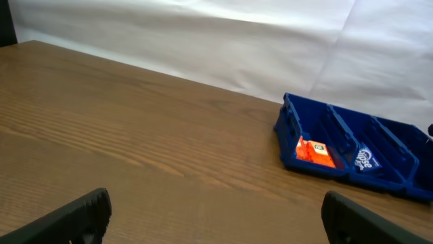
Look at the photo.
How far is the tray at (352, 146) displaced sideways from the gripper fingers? 213 mm right.
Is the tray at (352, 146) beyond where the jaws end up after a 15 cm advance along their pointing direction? yes
